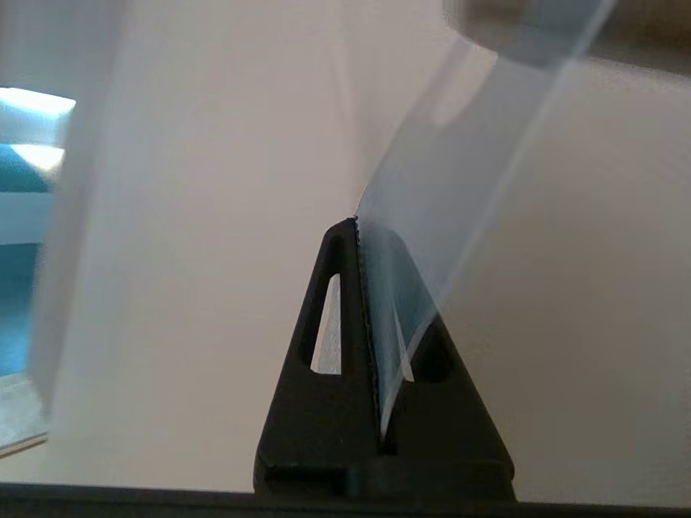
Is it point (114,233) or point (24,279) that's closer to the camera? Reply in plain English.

That's point (114,233).

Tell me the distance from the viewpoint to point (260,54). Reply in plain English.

Somewhere near 343 mm.

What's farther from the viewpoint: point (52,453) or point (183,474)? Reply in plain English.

I think point (52,453).

